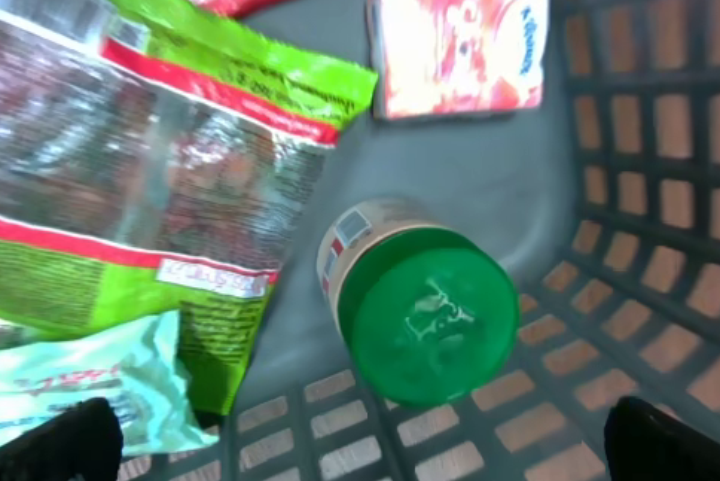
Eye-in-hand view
Prompt: can u tell if the mint packet @ column 24, row 393 is left or right of gripper
Tell me briefly.
Response: Left, judging by the image.

Prompt: Compute the x-y correction (gripper frame, no approach) needed to point the gripper at the pink packet @ column 460, row 51. Answer in a sentence.
Response: Correction is 40 mm right and 59 mm up.

Prompt: In which direction and by how much should the end effector translate sideways to align with the green lid? Tell me briefly.
Response: Something like 21 mm right.

Prompt: left/right + up/down from the gripper axis to the green snack bag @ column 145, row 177
Answer in a sentence.
Response: That's 82 mm left and 19 mm up.

Prompt: fingertips to the green snack bag, forward component along the gripper's axis only? Tell me briefly.
Response: 101 mm or so.

Prompt: Would the gripper still be short of the mint packet @ column 24, row 393 after advancing 39 mm in the direction it points? (Y/N)
Response: Y

